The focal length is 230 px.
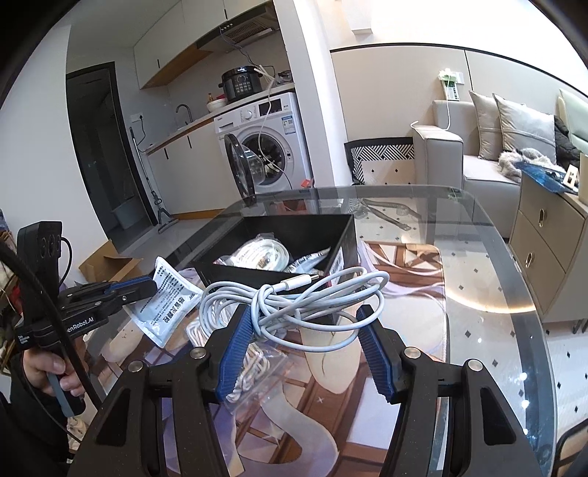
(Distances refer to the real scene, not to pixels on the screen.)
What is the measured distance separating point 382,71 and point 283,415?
1.851 metres

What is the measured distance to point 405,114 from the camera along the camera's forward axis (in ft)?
4.232

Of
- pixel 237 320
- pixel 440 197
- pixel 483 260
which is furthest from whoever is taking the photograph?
pixel 440 197

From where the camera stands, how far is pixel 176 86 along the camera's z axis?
1.683 m

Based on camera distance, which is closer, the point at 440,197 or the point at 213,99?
the point at 440,197

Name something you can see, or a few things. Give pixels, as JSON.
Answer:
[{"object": "loose white cable coil", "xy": [294, 297]}, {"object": "cardboard box", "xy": [107, 262]}]

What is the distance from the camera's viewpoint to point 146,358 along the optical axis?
22.2cm

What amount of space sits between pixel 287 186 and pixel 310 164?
0.660ft

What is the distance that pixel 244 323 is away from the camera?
102 millimetres

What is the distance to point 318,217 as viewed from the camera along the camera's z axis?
0.939ft

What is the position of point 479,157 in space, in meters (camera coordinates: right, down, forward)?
(1.086, -0.598, 0.992)

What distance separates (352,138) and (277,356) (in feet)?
5.758

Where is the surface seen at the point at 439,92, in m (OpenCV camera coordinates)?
(0.956, -1.148, 1.068)

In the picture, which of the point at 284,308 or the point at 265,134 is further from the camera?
the point at 265,134

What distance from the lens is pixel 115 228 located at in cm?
254.1

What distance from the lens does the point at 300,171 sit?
129.4 cm

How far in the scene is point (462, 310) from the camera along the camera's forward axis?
196 mm

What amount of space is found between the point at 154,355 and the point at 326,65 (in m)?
1.687
